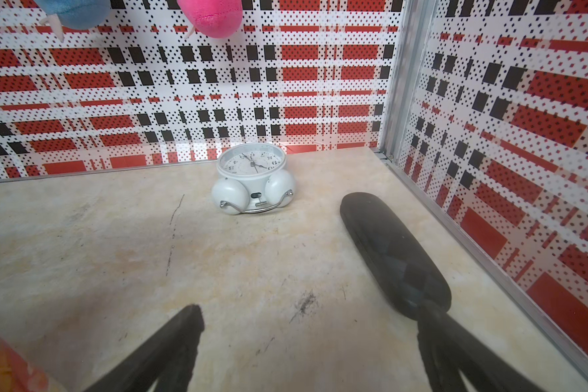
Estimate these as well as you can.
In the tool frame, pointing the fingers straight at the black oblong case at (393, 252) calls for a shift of 8.8cm to the right and 6.4cm down.
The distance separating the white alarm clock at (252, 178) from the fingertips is 23.1cm.
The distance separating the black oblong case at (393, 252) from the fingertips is 16.2cm.
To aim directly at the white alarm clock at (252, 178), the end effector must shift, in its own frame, down.
